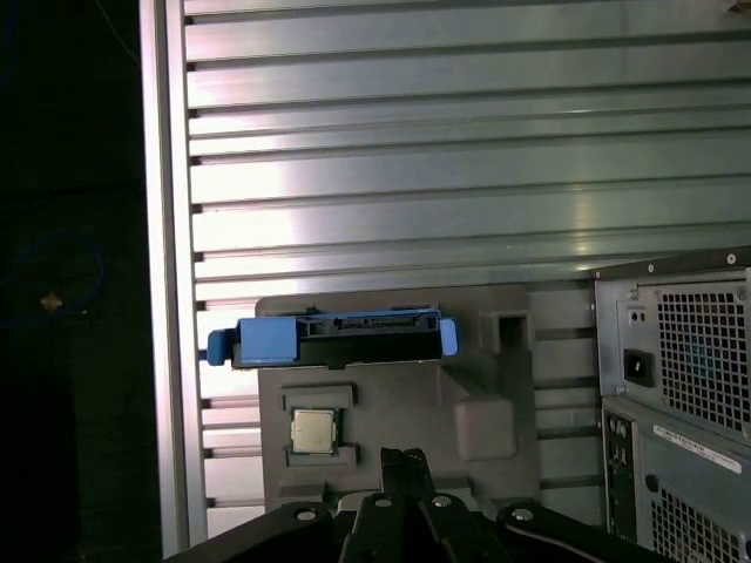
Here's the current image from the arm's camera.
Operator: Between the processor chip near <313, 427> and the white sticker near <663, 433>, which is nearer the lens?
Robot: The white sticker
Operator: Edge to edge, how wide is the processor chip near <313, 427>?
Robot: 34 mm
